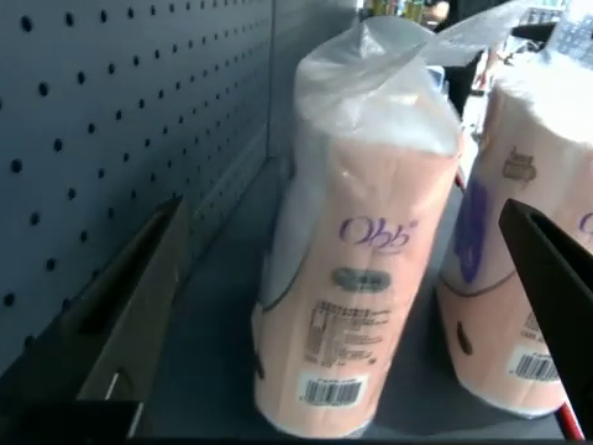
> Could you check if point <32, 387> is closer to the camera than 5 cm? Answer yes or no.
No.
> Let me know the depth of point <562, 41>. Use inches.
It's 9.8 in away.
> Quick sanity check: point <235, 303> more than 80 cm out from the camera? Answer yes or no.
No.
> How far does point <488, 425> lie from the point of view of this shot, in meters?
The camera is 0.252 m from point <488, 425>.
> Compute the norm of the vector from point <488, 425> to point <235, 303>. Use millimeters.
About 205 mm, straight-line.
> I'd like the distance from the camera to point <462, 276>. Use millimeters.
Close to 271 mm.
